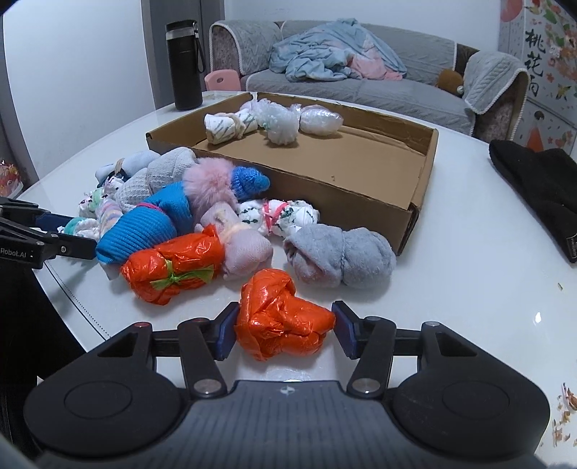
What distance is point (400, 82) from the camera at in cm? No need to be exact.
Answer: 118
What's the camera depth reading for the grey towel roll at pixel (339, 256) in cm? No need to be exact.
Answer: 16
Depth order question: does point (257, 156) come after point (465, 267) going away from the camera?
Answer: yes
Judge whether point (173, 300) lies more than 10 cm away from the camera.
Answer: yes
